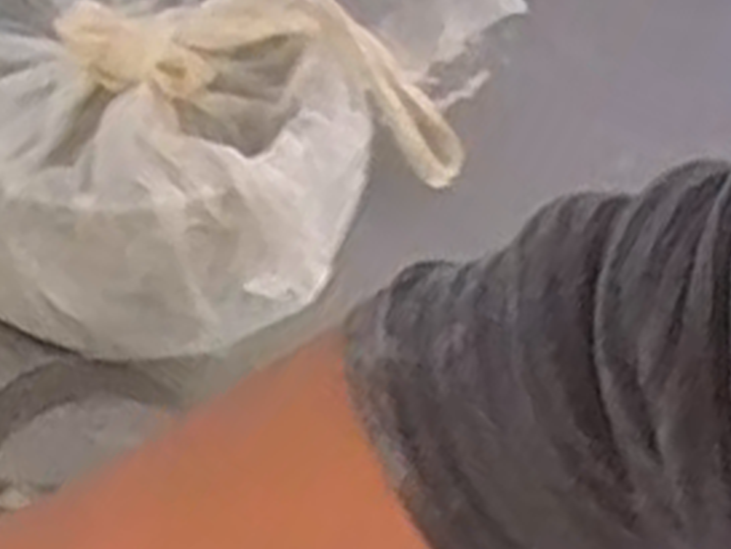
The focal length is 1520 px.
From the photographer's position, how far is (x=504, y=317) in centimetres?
36.6

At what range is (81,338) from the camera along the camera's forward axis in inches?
29.61

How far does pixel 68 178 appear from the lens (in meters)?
0.682

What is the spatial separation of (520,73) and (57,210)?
37.2 centimetres

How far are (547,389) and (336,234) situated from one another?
1.487ft

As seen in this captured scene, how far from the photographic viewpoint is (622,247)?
1.143 ft

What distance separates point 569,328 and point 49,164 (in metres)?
0.393

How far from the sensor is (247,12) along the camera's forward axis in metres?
0.728

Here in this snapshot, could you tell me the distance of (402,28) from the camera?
2.831 ft

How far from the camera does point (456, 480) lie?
379 mm

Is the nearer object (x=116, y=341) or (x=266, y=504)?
(x=266, y=504)

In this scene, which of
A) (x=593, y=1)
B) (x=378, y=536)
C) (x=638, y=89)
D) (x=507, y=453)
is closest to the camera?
(x=507, y=453)

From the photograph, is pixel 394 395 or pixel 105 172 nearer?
pixel 394 395

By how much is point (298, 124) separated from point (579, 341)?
1.228 feet

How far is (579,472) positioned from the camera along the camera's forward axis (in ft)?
1.181

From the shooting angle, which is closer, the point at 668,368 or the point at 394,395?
the point at 668,368

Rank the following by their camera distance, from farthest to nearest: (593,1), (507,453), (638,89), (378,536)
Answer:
(593,1)
(638,89)
(378,536)
(507,453)

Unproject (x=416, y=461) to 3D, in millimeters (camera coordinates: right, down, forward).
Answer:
(13, 47, 382)

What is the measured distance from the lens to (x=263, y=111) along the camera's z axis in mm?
748

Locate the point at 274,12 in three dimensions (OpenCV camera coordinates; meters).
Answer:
(-0.043, -0.124, 0.727)

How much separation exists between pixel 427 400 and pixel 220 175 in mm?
323

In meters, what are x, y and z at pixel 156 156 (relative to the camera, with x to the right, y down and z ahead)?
(-0.092, -0.053, 0.692)

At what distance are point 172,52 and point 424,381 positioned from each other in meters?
0.397
